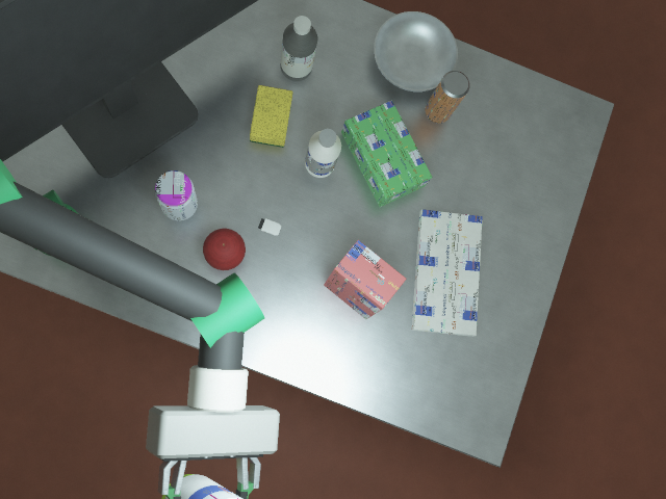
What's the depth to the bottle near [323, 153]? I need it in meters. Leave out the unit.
1.29
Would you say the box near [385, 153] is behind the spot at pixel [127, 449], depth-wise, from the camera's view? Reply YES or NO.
NO.
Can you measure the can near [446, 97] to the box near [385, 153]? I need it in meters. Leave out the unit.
0.15
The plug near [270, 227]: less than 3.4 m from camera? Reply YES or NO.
YES.
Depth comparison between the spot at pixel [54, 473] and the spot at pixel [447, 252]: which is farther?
spot at pixel [54, 473]
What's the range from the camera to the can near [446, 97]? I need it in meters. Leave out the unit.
1.33
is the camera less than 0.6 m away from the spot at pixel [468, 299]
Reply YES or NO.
NO.
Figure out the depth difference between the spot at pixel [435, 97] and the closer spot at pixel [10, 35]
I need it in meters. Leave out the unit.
0.43
